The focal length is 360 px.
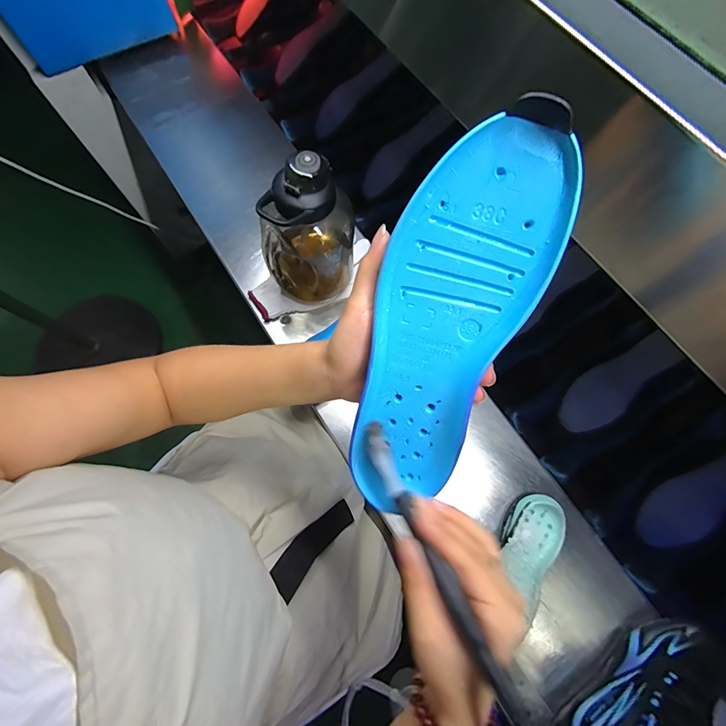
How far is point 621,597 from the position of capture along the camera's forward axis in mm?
508

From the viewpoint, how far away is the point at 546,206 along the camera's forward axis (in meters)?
0.20

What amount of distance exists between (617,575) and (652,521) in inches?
4.34

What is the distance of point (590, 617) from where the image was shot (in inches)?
19.72

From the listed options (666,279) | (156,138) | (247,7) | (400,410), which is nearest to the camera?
(400,410)

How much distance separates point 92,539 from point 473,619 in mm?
202

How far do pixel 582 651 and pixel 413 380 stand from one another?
0.52 metres

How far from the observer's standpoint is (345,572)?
1.428 ft

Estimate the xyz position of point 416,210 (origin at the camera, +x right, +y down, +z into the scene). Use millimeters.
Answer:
(32, -91, 214)

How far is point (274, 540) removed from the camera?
1.232 ft

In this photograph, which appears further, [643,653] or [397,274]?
[643,653]

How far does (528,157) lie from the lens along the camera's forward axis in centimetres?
19.0

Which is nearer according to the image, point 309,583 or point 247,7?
point 309,583

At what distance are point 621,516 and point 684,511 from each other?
8.1cm

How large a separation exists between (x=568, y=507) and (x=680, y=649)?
0.18m

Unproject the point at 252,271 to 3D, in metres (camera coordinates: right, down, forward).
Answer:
(-0.188, -0.156, 0.613)

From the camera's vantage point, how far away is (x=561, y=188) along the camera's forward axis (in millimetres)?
191

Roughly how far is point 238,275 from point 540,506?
1.894 feet

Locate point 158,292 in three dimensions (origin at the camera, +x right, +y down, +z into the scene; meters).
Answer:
(-0.709, -0.244, 1.246)

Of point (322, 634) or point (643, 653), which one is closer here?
point (322, 634)

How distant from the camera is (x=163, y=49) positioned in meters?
0.72

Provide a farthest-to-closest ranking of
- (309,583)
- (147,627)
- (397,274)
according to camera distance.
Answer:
(309,583) > (397,274) > (147,627)

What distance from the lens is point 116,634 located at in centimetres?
14.9
